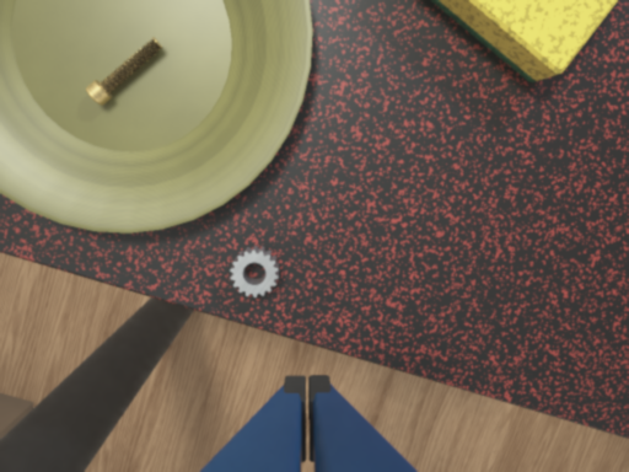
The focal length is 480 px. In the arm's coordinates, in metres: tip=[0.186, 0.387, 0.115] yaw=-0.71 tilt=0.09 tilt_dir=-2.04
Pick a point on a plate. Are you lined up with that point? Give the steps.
Plate: at (154, 117)
Going straight down, the gripper lands at: (300, 269)
Gap right in the image ≈ -0.086 m
Gap up in the image ≈ 0.094 m
Image right, in the arm's axes = (cos(yaw), sin(yaw)) = (cos(-0.71), sin(-0.71)) = (0.758, -0.652)
Image up, in the arm's axes = (-sin(yaw), cos(yaw)) = (0.652, 0.758)
Move = gap right * image right + gap up * image up = -0.086 * (0.758, -0.652) + 0.094 * (0.652, 0.758) = (-0.004, 0.127) m
Target = tip + move = (0.186, 0.387) + (-0.004, 0.127) = (0.182, 0.514) m
Distance to move = sqrt((-0.004)^2 + 0.127^2) = 0.127 m
Lined up (within 0.02 m)? 0.127 >= 0.02, so no
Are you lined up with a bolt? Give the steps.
Bolt: at (122, 73)
Going straight down, the gripper lands at: (300, 269)
Gap right in the image ≈ -0.100 m
Gap up in the image ≈ 0.117 m
Image right, in the arm's axes = (cos(yaw), sin(yaw)) = (cos(-0.71), sin(-0.71)) = (0.758, -0.652)
Image up, in the arm's axes = (-sin(yaw), cos(yaw)) = (0.652, 0.758)
Move = gap right * image right + gap up * image up = -0.100 * (0.758, -0.652) + 0.117 * (0.652, 0.758) = (0.000, 0.154) m
Target = tip + move = (0.186, 0.387) + (0.000, 0.154) = (0.186, 0.541) m
Distance to move = sqrt(0.000^2 + 0.154^2) = 0.154 m
Lined up (within 0.02 m)? 0.154 >= 0.02, so no
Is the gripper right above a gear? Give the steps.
Gear: at (247, 279)
Going straight down, the gripper lands at: (300, 269)
Gap right in the image ≈ -0.033 m
Gap up in the image ≈ -0.005 m
Image right, in the arm's axes = (cos(yaw), sin(yaw)) = (cos(-0.71), sin(-0.71)) = (0.758, -0.652)
Image up, in the arm's axes = (-sin(yaw), cos(yaw)) = (0.652, 0.758)
Move = gap right * image right + gap up * image up = -0.033 * (0.758, -0.652) + (-0.005) * (0.652, 0.758) = (-0.028, 0.018) m
Target = tip + move = (0.186, 0.387) + (-0.028, 0.018) = (0.158, 0.405) m
Distance to move = sqrt((-0.028)^2 + 0.018^2) = 0.033 m
Lined up (within 0.02 m)? 0.033 >= 0.02, so no
